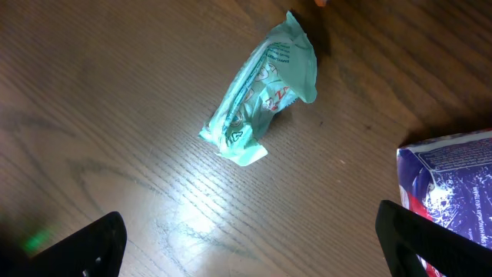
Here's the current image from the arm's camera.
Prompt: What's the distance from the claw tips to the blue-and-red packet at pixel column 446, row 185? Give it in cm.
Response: 14.1 centimetres

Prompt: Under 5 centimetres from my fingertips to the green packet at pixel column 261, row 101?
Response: no

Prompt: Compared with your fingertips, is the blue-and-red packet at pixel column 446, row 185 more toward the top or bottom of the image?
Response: top

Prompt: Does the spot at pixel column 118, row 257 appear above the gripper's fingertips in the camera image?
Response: no

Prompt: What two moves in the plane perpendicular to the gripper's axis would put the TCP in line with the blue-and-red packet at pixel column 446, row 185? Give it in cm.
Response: 12.7 centimetres right, then 2.0 centimetres down

